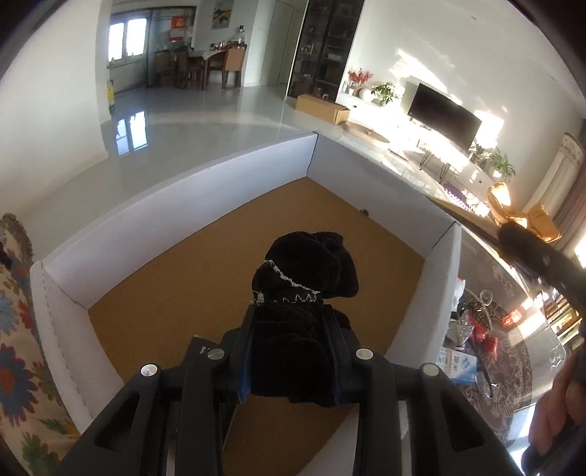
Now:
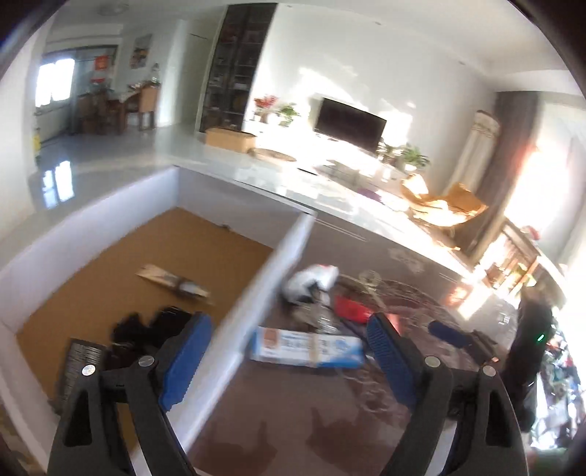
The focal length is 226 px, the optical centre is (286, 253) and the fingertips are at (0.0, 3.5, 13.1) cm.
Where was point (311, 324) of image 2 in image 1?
[452, 339]
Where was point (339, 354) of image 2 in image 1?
[463, 371]
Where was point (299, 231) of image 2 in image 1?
[457, 245]
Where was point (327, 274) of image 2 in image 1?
[461, 288]
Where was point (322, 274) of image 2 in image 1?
[459, 288]
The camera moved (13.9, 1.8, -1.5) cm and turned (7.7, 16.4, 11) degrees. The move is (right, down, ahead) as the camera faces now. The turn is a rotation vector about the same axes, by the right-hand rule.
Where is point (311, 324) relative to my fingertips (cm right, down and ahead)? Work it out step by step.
Match in image 1: (452, 339)
Lens distortion: too large to triangulate
Estimated depth ≈ 28.9 cm
Right of the camera ≈ 3.3 cm
Down from the camera ≈ 9.3 cm
Offset = (right, down, depth) - fingertips = (3.3, 9.3, 28.9) - (0.0, 3.5, 13.1) = (3.3, 5.8, 15.8) cm
If I closed now, would that point be between the fingertips? no
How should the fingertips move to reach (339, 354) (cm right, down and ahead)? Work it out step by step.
Match in image 1: (463, 371)
Lens distortion: too large to triangulate
Estimated depth ≈ 26.2 cm
Right of the camera ≈ 6.7 cm
Down from the camera ≈ 12.8 cm
Offset = (right, down, depth) - fingertips = (6.7, 12.8, 26.2) - (0.0, 3.5, 13.1) = (6.7, 9.3, 13.1) cm
If I closed now, would that point be between the fingertips? no
